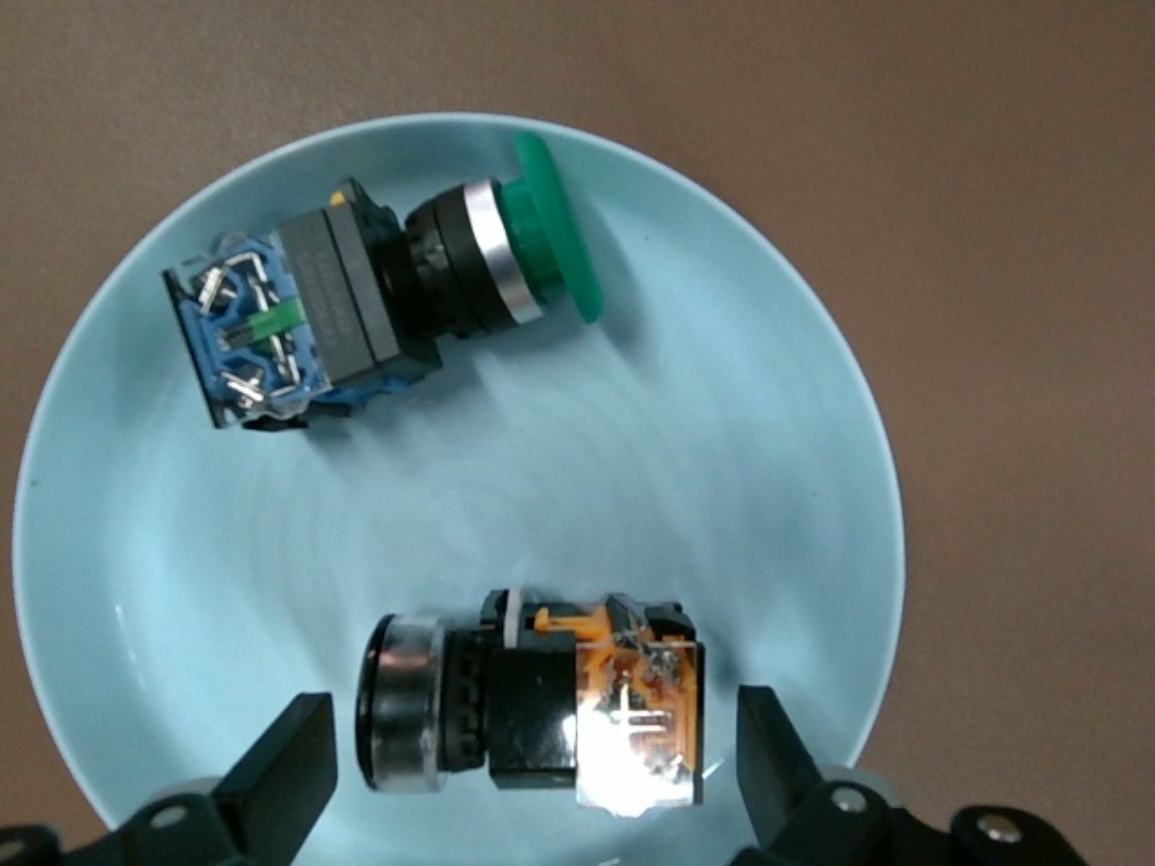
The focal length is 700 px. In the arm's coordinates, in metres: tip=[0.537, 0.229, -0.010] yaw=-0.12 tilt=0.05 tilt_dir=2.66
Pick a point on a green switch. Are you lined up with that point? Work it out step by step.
Green switch: at (370, 300)
Going straight down, the gripper lands at: (539, 705)
Gap right in the image: about -0.026 m
Gap up in the image: about 0.091 m
Image right, in the arm's axes = (cos(yaw), sin(yaw)) = (cos(-0.12), sin(-0.12)) = (0.993, -0.120)
Image up, in the arm's axes = (-sin(yaw), cos(yaw)) = (0.120, 0.993)
Move = gap right * image right + gap up * image up = -0.026 * (0.993, -0.120) + 0.091 * (0.120, 0.993) = (-0.015, 0.093) m
Goal = tip + move = (0.537, 0.229) + (-0.015, 0.093) = (0.522, 0.322) m
Length of the move = sqrt((-0.015)^2 + 0.093^2) = 0.094 m
Lined up (within 0.02 m)? 0.094 >= 0.02, so no
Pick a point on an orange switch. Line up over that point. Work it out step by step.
Orange switch: at (533, 708)
Going straight down, the gripper lands at: (539, 705)
Gap right in the image: about 0.003 m
Gap up in the image: about 0.012 m
Image right, in the arm's axes = (cos(yaw), sin(yaw)) = (cos(-0.12), sin(-0.12)) = (0.993, -0.120)
Image up, in the arm's axes = (-sin(yaw), cos(yaw)) = (0.120, 0.993)
Move = gap right * image right + gap up * image up = 0.003 * (0.993, -0.120) + 0.012 * (0.120, 0.993) = (0.004, 0.012) m
Goal = tip + move = (0.537, 0.229) + (0.004, 0.012) = (0.541, 0.241) m
Length of the move = sqrt(0.004^2 + 0.012^2) = 0.013 m
Lined up before moving (within 0.02 m)? 0.013 < 0.02, so yes
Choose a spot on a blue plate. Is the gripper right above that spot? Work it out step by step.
Blue plate: at (794, 327)
Going straight down, the gripper lands at: (539, 705)
Gap right in the image: about 0.056 m
Gap up in the image: about 0.085 m
Image right, in the arm's axes = (cos(yaw), sin(yaw)) = (cos(-0.12), sin(-0.12)) = (0.993, -0.120)
Image up, in the arm's axes = (-sin(yaw), cos(yaw)) = (0.120, 0.993)
Move = gap right * image right + gap up * image up = 0.056 * (0.993, -0.120) + 0.085 * (0.120, 0.993) = (0.066, 0.078) m
Goal = tip + move = (0.537, 0.229) + (0.066, 0.078) = (0.603, 0.307) m
Length of the move = sqrt(0.066^2 + 0.078^2) = 0.102 m
Lined up (within 0.02 m)? 0.102 >= 0.02, so no
